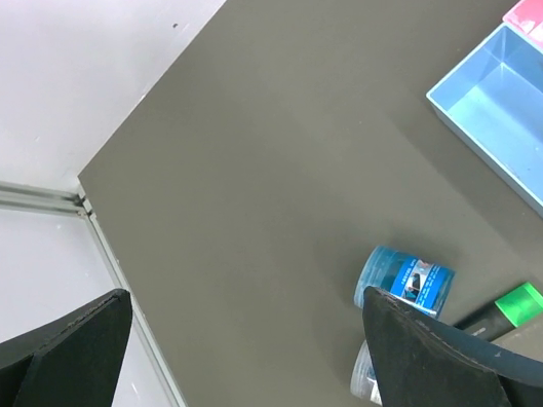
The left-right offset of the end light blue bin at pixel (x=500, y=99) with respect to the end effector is 23.3 cm right.
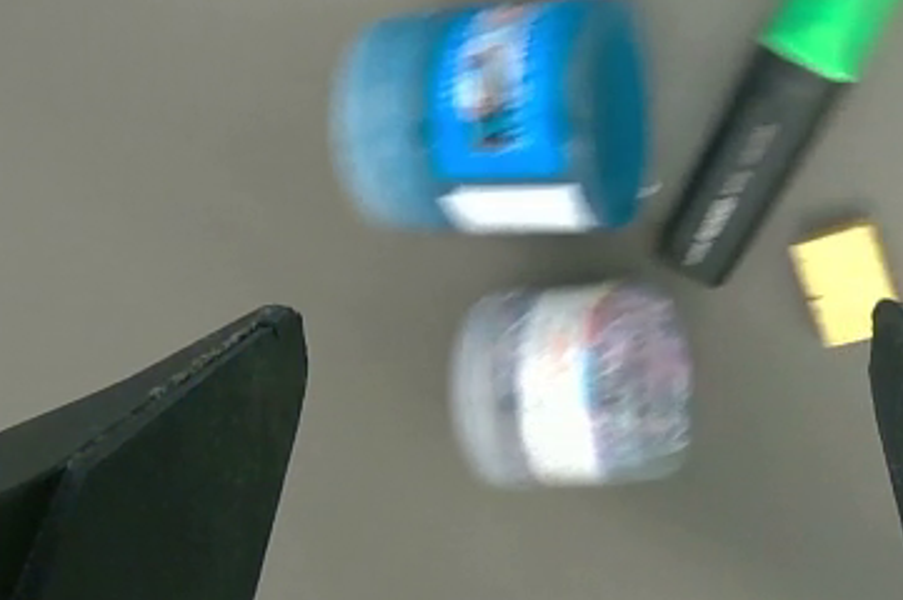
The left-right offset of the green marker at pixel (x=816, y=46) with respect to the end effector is 6.3 cm right.
